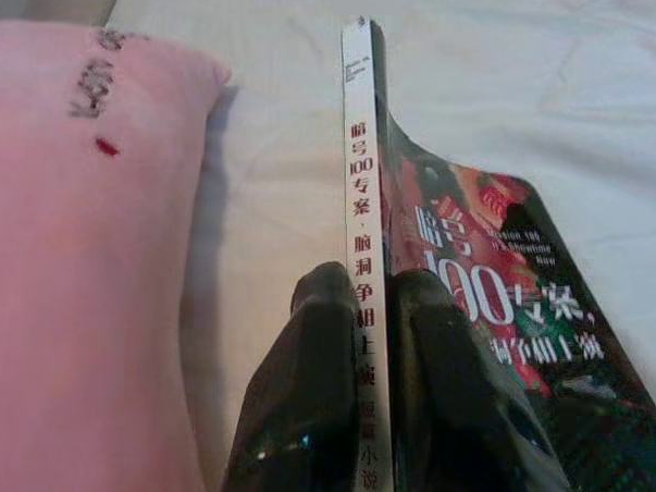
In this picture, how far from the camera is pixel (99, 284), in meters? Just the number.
0.16
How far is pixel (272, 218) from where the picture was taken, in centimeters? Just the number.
27
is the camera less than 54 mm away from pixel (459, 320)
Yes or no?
No
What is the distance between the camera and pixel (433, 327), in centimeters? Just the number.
7
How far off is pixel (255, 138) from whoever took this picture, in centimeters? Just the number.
32
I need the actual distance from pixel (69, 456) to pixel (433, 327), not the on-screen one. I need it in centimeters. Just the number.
11
